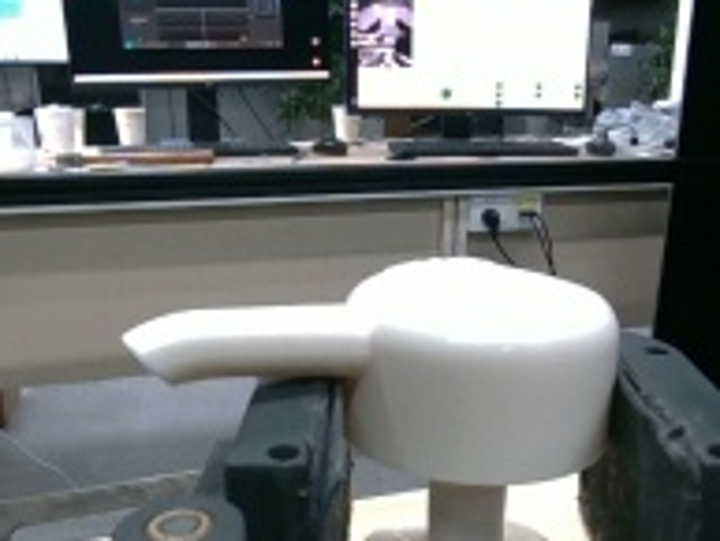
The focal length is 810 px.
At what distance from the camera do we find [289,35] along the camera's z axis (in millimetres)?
1906

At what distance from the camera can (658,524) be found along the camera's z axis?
0.08 metres

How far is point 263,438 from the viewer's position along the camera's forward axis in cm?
8.0

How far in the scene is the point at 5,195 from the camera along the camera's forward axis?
3.560 feet

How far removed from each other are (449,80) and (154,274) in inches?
31.81

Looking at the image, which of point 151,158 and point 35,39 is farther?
point 35,39

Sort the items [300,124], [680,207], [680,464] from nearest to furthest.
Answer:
[680,464] < [680,207] < [300,124]

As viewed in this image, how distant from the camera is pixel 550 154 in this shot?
1779mm

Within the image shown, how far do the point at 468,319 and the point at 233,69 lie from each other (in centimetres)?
188.5

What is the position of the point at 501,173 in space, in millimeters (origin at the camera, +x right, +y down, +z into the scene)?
(214, -144, 1223)

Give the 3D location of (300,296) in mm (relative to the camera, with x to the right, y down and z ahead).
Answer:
(-121, 56, 1672)

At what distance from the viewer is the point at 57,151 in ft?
5.72

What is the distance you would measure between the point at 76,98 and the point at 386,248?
83.6 cm

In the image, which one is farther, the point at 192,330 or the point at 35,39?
the point at 35,39

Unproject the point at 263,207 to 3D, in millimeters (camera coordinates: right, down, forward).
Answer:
(-187, -121, 1609)

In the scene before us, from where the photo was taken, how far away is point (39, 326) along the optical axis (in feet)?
5.20

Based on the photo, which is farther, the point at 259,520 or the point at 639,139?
the point at 639,139

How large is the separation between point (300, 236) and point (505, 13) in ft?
2.39

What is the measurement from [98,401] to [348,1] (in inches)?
52.56

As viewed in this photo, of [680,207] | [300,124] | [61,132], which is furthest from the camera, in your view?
[300,124]

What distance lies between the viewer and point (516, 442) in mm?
87

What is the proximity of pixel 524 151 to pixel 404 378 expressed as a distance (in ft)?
5.79

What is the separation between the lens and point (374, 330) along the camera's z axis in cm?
9.1
